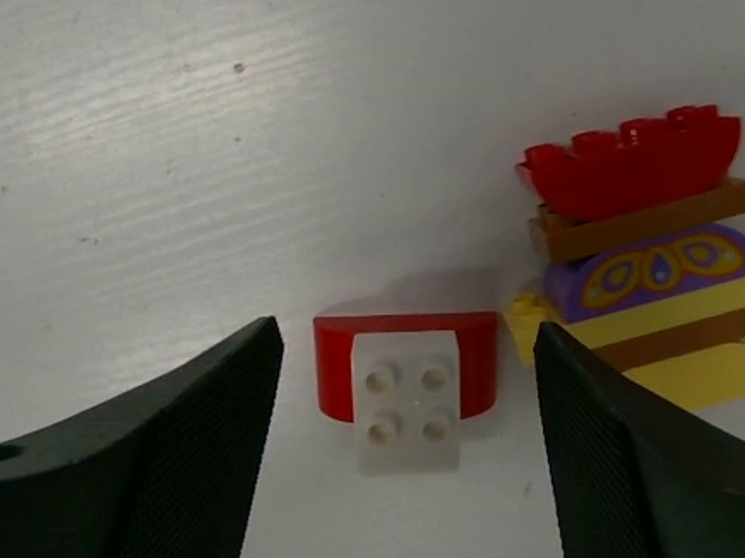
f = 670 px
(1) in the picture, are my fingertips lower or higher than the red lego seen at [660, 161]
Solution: lower
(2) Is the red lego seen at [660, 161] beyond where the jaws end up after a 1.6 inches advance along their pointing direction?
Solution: yes
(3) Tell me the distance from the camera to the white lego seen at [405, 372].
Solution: 7.9 inches
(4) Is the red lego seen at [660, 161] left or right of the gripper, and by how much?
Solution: right 2.8 inches
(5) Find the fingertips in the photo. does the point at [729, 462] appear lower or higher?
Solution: lower
